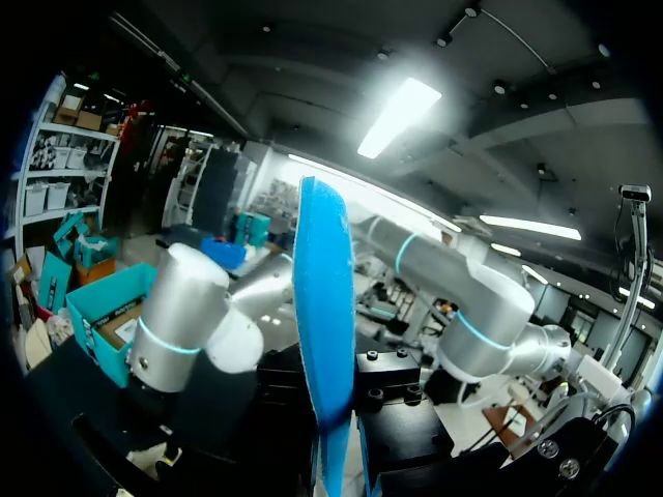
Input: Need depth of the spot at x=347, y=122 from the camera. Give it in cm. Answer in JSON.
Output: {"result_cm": 334.9}
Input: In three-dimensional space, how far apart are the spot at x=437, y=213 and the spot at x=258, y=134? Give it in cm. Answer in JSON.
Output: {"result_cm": 455.7}
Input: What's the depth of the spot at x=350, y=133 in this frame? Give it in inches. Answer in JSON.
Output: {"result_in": 145.7}
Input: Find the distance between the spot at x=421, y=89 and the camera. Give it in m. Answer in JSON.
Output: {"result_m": 1.252}
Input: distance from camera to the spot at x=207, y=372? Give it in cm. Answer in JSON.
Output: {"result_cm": 50.5}
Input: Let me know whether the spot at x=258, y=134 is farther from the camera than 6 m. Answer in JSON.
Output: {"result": false}
